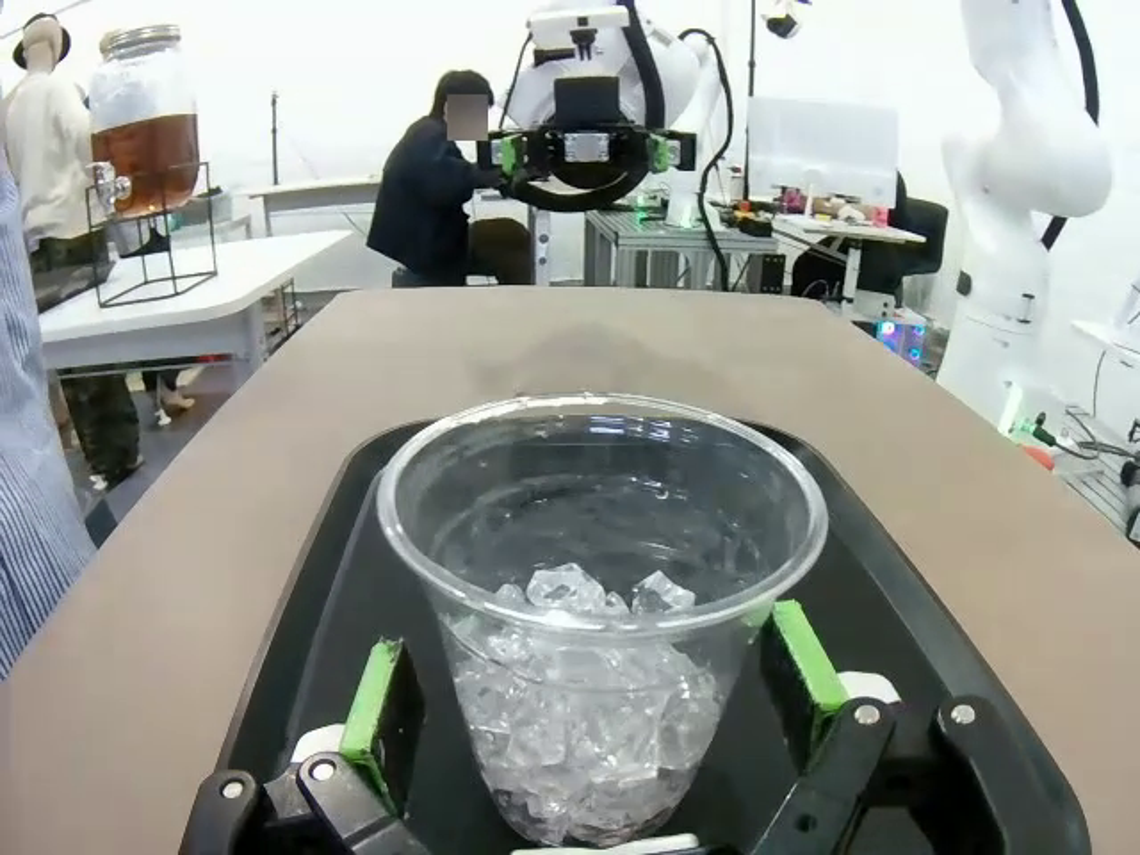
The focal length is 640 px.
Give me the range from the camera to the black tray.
257 mm.
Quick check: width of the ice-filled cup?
84 mm.
